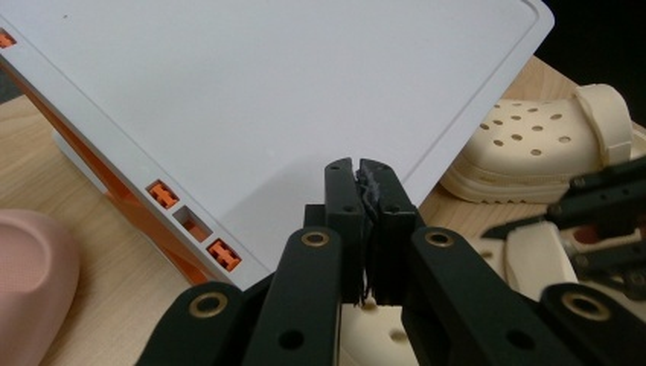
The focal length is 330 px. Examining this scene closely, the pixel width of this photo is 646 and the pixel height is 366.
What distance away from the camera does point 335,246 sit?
6.9 cm

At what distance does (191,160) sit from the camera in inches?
4.31

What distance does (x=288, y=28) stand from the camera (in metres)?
0.150

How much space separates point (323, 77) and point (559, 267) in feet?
0.504

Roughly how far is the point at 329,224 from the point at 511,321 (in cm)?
4.0

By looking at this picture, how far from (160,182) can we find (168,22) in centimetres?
7.6

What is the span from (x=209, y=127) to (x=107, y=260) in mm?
191

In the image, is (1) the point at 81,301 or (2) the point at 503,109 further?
(2) the point at 503,109

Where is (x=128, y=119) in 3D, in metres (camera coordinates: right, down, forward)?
(-0.066, -0.022, 0.112)

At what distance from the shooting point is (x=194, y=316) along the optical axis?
0.055 meters

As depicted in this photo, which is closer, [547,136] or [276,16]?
[276,16]

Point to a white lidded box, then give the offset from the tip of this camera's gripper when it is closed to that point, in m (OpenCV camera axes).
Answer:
[267,92], offset (-0.032, -0.038, 0.018)

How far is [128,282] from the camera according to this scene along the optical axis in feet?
0.786

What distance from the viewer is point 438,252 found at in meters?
0.067

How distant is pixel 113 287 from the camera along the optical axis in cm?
23.6

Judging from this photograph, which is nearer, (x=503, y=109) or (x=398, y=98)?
(x=398, y=98)

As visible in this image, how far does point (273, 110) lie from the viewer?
0.127 meters

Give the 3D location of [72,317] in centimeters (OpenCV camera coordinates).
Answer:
(-17.0, 9.1, 22.2)
